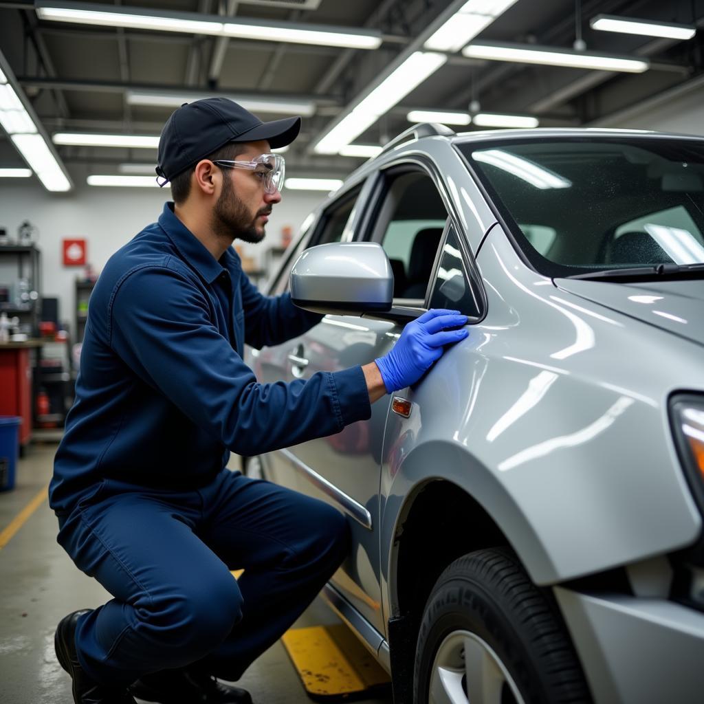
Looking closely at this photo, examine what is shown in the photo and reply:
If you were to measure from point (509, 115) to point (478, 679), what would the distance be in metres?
8.24

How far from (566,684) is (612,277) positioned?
0.68 m

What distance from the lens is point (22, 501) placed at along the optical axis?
4879mm

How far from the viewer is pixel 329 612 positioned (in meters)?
2.82

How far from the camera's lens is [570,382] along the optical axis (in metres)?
1.01

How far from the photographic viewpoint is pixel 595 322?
3.58ft

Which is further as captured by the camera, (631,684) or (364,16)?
(364,16)

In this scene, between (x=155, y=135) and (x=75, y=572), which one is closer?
(x=75, y=572)

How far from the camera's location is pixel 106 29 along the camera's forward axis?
778cm

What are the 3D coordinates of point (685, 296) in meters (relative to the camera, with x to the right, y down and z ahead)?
(0.53, -0.09, 1.15)

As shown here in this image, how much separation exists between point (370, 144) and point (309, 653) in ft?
27.2

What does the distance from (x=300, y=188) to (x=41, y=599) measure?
10032mm

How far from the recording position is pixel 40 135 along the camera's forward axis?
7.93 m

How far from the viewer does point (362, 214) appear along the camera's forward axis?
7.02 ft

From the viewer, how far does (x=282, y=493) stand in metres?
2.04

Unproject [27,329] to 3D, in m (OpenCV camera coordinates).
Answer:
(-4.55, -0.31, 10.13)

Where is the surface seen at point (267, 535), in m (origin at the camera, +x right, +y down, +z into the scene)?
(-0.23, 0.50, 1.96)

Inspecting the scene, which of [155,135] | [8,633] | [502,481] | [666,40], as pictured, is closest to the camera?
[502,481]

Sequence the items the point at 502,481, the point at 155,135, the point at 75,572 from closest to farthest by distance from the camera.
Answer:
the point at 502,481
the point at 75,572
the point at 155,135

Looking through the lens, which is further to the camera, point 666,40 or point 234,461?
point 666,40

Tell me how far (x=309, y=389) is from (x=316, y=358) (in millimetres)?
672

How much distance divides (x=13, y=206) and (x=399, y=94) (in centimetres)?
788

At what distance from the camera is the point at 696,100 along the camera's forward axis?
821 cm
